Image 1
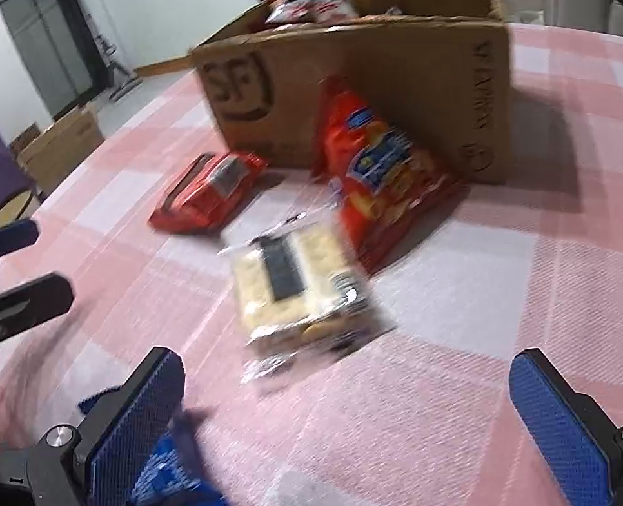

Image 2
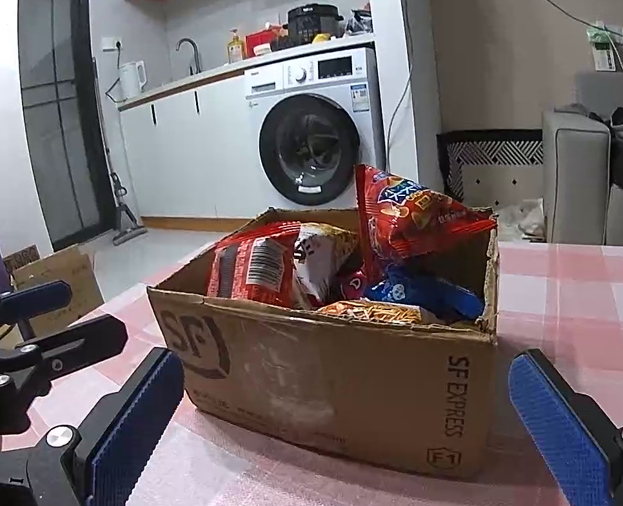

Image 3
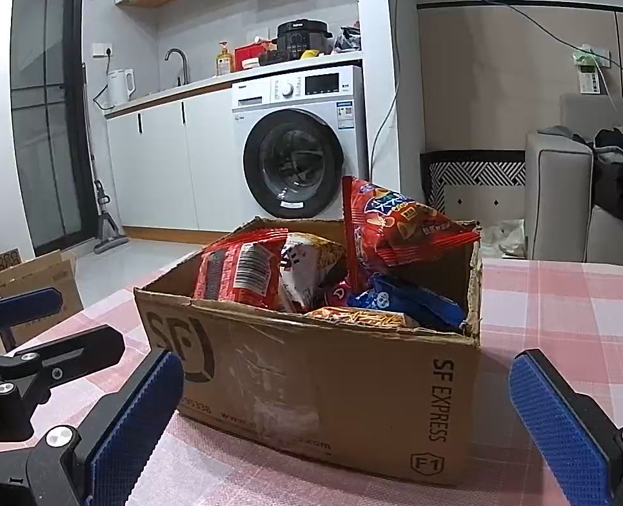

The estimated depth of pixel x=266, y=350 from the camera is 194 mm.
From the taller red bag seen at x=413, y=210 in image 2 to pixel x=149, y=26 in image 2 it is 3105 mm.
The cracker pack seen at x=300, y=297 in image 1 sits 182 mm from the camera.
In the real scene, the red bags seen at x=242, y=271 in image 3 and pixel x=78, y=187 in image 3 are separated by 2663 mm, point to point.
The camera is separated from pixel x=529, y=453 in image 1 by 123 mm.
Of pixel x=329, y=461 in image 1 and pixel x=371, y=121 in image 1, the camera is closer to pixel x=329, y=461 in image 1.
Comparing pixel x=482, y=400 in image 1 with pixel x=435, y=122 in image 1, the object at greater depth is pixel x=435, y=122 in image 1.
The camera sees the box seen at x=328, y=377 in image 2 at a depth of 187 mm.
